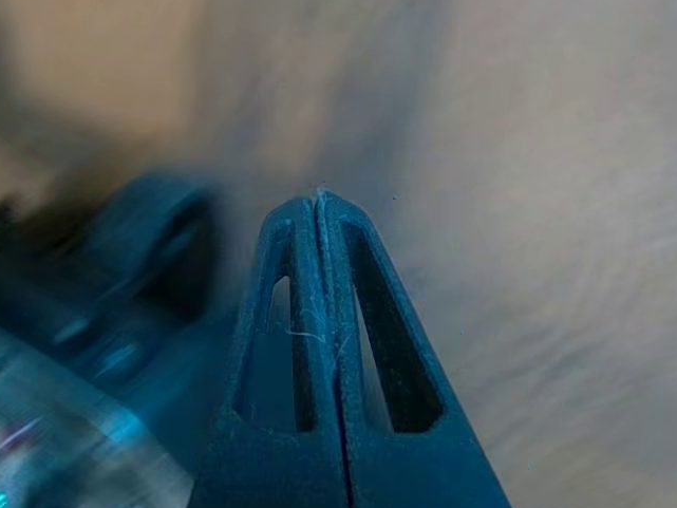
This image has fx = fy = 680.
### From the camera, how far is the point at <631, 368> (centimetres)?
Its depth is about 49.1 cm.

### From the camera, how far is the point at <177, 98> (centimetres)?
Its depth is about 54.8 cm.

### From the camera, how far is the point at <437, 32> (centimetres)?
Its depth is about 42.7 cm.

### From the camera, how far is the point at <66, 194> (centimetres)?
Its depth is about 68.6 cm.

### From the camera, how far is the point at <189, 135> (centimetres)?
Its depth is about 56.4 cm.

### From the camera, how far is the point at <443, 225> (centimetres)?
Its depth is about 50.0 cm.

